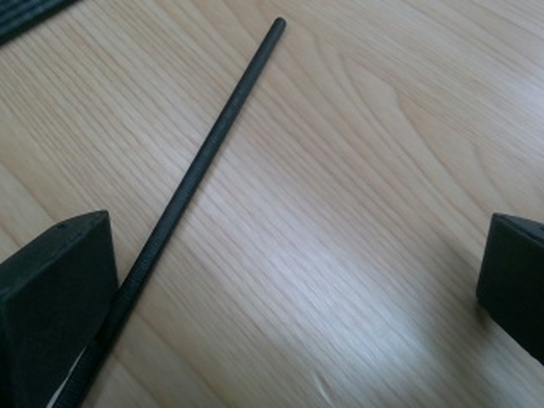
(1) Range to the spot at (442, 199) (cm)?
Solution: 10.8
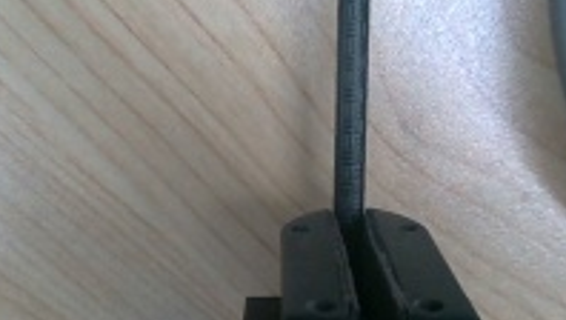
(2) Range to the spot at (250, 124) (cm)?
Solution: 11.9
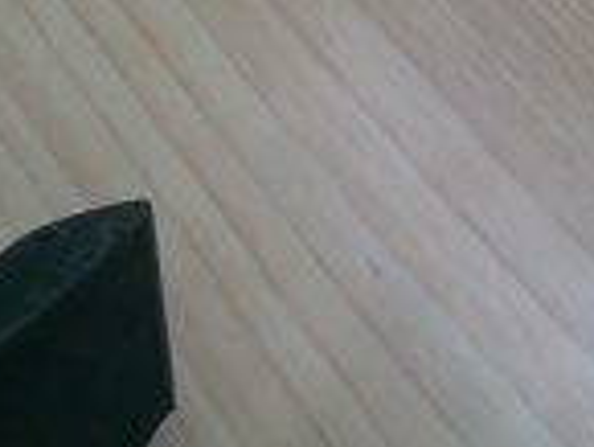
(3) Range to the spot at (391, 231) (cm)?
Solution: 12.8
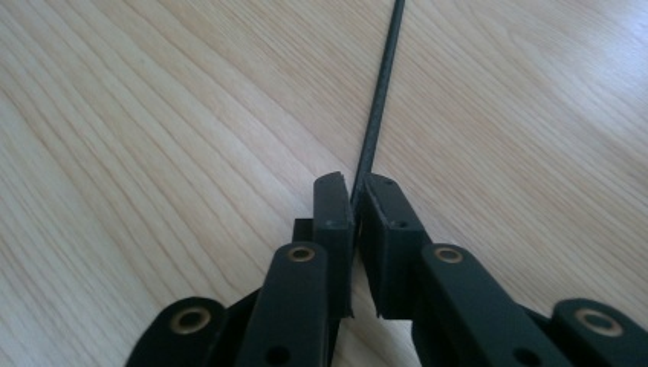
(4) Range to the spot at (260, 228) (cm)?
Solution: 11.2
